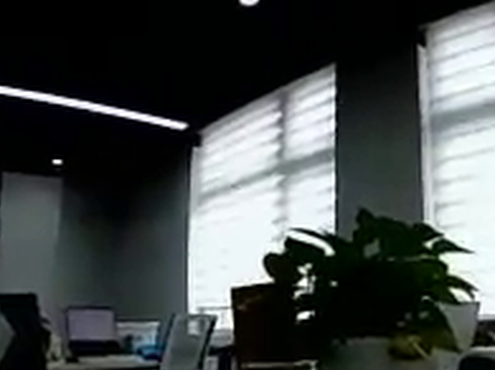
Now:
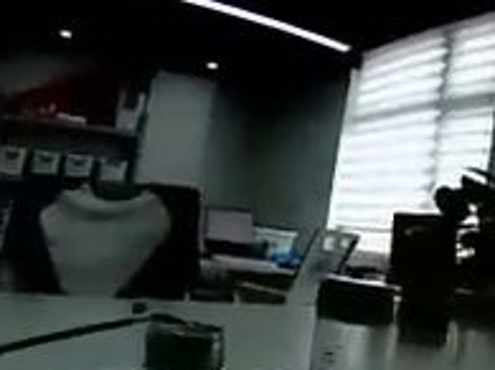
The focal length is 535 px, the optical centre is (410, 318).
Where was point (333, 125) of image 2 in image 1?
[181, 207]
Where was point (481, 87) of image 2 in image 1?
[319, 145]
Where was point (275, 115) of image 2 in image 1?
[125, 204]
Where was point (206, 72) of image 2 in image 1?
[52, 169]
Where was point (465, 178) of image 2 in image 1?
[290, 240]
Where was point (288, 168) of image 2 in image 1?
[144, 257]
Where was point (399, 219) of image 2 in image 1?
[236, 293]
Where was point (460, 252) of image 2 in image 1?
[300, 315]
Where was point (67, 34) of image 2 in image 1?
out of view
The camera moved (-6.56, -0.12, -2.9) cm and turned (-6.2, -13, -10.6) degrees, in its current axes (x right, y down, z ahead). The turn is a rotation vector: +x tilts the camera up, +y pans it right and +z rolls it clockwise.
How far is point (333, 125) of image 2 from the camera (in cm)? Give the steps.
Match in image 1: (181, 207)
Lens distortion: too large to triangulate
Estimated depth ≈ 434.7 cm
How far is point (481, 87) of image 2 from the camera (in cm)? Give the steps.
Match in image 1: (319, 145)
Lens distortion: too large to triangulate
Estimated depth ≈ 321.7 cm
